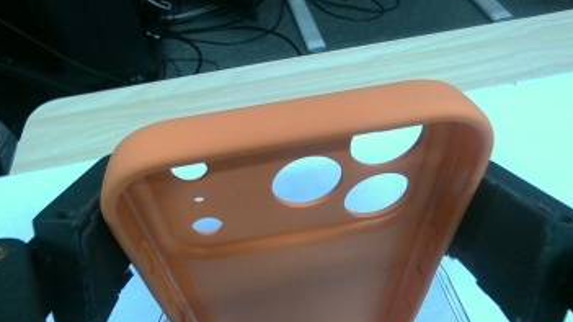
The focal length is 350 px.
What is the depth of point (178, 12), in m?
1.565
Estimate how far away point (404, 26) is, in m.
1.398
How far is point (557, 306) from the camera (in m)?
0.066
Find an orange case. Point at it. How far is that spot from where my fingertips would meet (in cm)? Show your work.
Where the fingertips would meet: pixel (291, 164), depth ≈ 11.2 cm
Orange case: pixel (310, 270), depth ≈ 9.5 cm
Forward = object depth - fingertip depth = 9.5 - 11.2 = -1.7 cm
Right of the fingertips ≈ 0.4 cm
Down from the fingertips ≈ 2.8 cm
Total distance = √(forward² + right² + down²) = √((-1.7)² + 0.4² + 2.8²) = 3.3 cm
